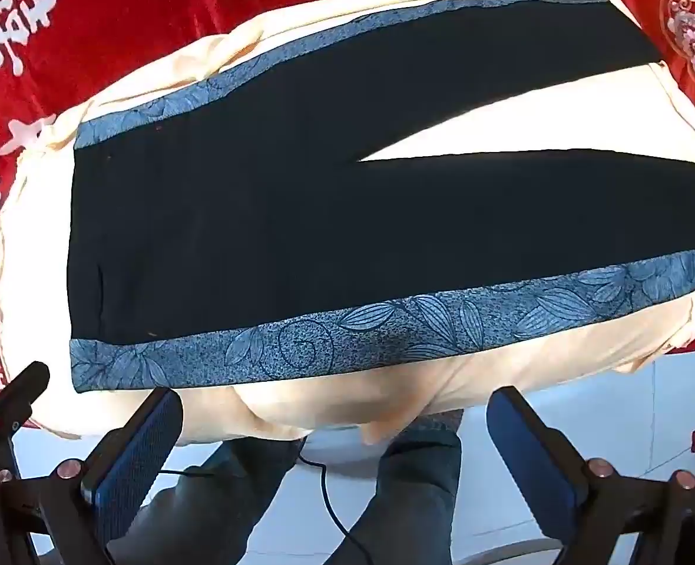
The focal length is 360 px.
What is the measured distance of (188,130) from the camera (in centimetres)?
35.6

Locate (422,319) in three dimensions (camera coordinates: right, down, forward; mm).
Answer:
(60, 30, 287)

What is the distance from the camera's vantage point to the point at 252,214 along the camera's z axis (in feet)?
1.035

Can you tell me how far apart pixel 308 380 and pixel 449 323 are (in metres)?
0.133

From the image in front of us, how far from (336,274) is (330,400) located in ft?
0.402

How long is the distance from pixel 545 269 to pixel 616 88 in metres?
0.249

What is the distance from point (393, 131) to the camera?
306 mm

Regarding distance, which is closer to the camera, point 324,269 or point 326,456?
point 324,269

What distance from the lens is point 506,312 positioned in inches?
10.96

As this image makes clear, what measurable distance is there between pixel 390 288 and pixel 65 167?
478mm

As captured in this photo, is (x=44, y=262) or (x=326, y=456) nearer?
(x=44, y=262)

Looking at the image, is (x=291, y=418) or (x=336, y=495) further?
(x=336, y=495)

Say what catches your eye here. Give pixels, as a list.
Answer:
- black cable (330, 509)

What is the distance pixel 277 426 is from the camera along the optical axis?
384 millimetres

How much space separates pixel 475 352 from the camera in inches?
11.12

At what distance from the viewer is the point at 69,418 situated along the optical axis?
1.209 ft

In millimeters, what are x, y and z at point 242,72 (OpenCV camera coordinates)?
(-120, -244, 360)

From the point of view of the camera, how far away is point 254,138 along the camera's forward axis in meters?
0.333
